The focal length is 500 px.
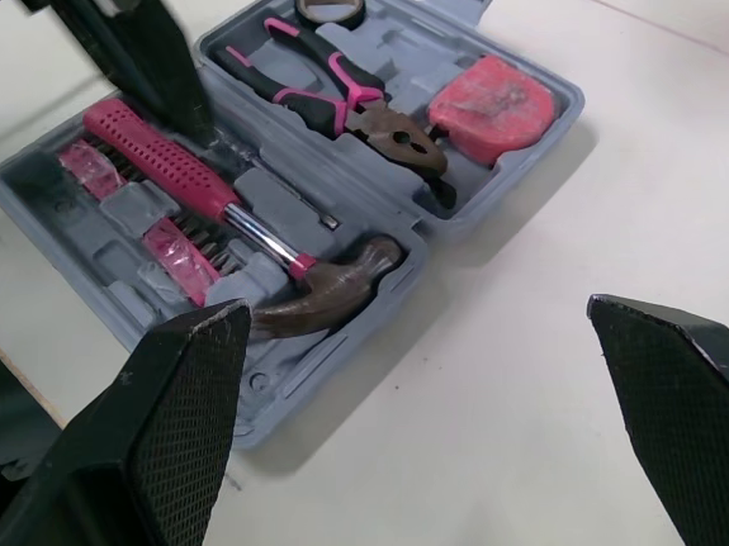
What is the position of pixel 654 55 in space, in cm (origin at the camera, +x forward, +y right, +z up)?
(30.4, 18.3, 13.7)

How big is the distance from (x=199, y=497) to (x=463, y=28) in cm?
28.5

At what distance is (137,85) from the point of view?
0.175 meters

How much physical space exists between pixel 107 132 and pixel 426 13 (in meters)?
0.193

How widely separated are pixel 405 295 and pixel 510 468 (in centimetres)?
8.0

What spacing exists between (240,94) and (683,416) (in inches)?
10.30

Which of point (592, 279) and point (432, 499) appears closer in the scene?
point (432, 499)

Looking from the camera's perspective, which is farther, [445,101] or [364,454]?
[445,101]

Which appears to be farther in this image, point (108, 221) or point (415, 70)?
point (415, 70)

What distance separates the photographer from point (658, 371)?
2.98 inches

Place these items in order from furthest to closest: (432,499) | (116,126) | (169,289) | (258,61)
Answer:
(258,61), (116,126), (169,289), (432,499)

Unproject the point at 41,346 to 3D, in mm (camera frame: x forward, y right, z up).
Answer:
(224, -145, -33)

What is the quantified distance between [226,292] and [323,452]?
7.9cm

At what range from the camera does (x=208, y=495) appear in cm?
7.7

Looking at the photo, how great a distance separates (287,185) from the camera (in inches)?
9.74

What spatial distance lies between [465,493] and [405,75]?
0.221 meters

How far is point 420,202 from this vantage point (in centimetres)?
23.9

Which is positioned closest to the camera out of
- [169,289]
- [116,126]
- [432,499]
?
[432,499]

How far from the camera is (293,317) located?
20.5cm

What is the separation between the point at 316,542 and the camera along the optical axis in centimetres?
18.1

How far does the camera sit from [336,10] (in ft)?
1.036

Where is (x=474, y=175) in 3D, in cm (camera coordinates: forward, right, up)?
(24.8, 5.5, 4.9)

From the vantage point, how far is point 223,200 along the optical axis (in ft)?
0.787
